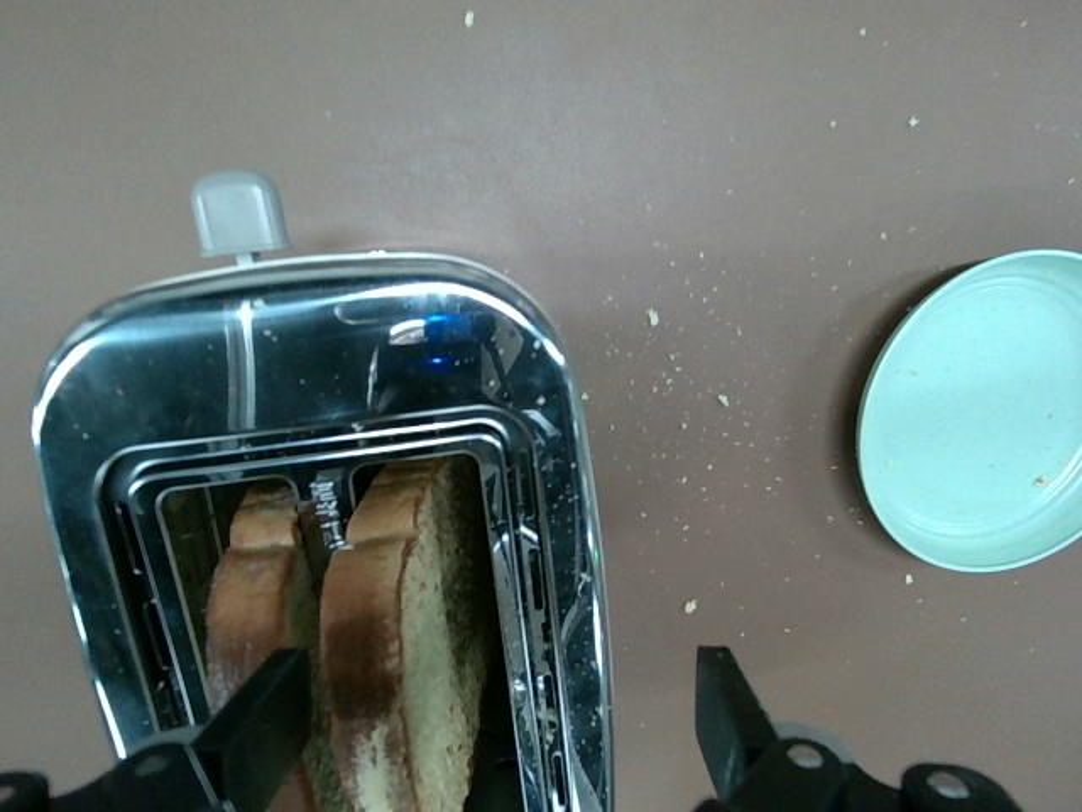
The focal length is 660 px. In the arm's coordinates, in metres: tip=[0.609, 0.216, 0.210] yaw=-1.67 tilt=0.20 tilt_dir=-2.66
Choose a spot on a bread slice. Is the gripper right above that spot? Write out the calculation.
Bread slice: at (408, 608)
Going straight down, the gripper lands at: (499, 597)
Offset right in the image ≈ -0.023 m
Offset up in the image ≈ 0.017 m
Image right, in the arm's axes = (cos(yaw), sin(yaw)) = (cos(-1.67), sin(-1.67)) = (-0.099, -0.995)
Image up, in the arm's axes = (-sin(yaw), cos(yaw)) = (0.995, -0.099)
Move = offset right · image right + offset up · image up = -0.023 · (-0.099, -0.995) + 0.017 · (0.995, -0.099) = (0.019, 0.021) m
Target = tip + move = (0.609, 0.216) + (0.019, 0.021) = (0.628, 0.237) m
Length of the move = √(0.019² + 0.021²) = 0.028 m
Lined up (within 0.02 m)? 0.028 ≥ 0.02, so no
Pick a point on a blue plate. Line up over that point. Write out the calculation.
Blue plate: at (971, 410)
Going straight down, the gripper lands at: (499, 597)
Offset right in the image ≈ 0.300 m
Offset up in the image ≈ -0.005 m, ignoring height (the point only appears above the landing spot because of the viewpoint)
Image right, in the arm's axes = (cos(yaw), sin(yaw)) = (cos(-1.67), sin(-1.67)) = (-0.099, -0.995)
Image up, in the arm's axes = (-sin(yaw), cos(yaw)) = (0.995, -0.099)
Move = offset right · image right + offset up · image up = 0.300 · (-0.099, -0.995) + (-0.005) · (0.995, -0.099) = (-0.035, -0.298) m
Target = tip + move = (0.609, 0.216) + (-0.035, -0.298) = (0.574, -0.082) m
Length of the move = √((-0.035)² + (-0.298)²) = 0.300 m
Lined up already (within 0.02 m)? 0.300 ≥ 0.02, so no
